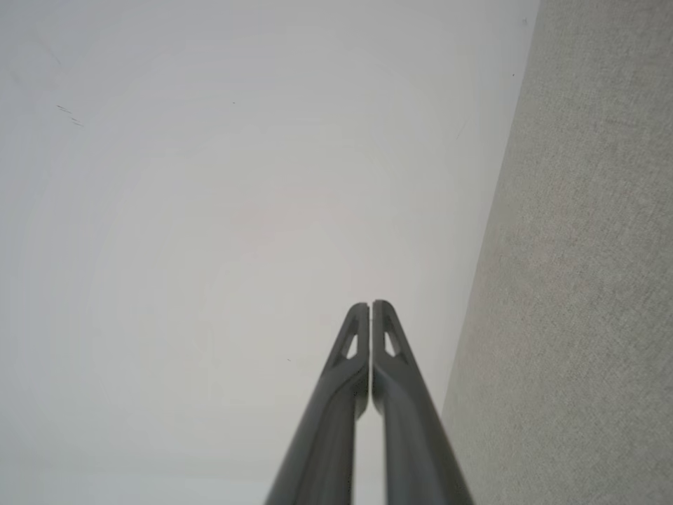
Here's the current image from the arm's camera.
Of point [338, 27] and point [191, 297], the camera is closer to point [338, 27].
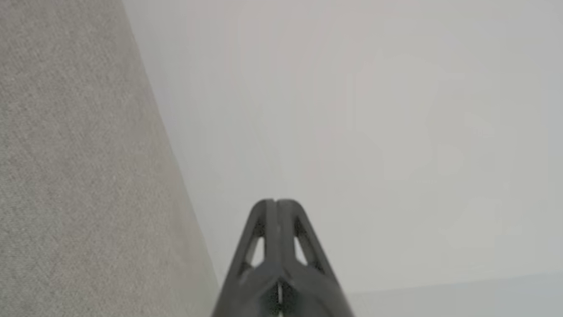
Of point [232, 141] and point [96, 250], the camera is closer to point [96, 250].
